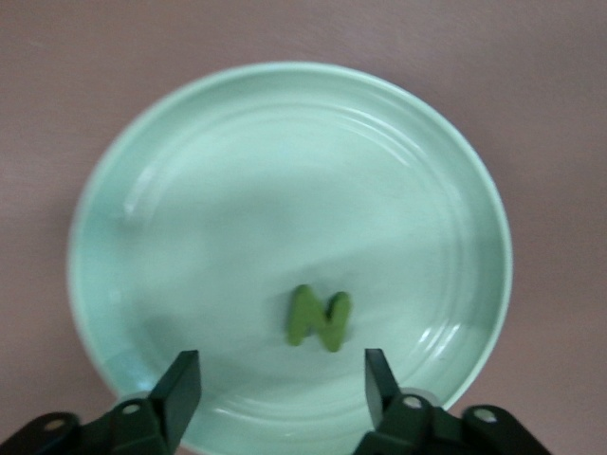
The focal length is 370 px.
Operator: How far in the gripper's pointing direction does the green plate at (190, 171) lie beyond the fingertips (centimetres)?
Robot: 1.7 cm
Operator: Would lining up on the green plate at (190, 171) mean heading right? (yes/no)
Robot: no
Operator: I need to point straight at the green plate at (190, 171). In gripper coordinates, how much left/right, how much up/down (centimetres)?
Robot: left: 4.3 cm and up: 8.5 cm
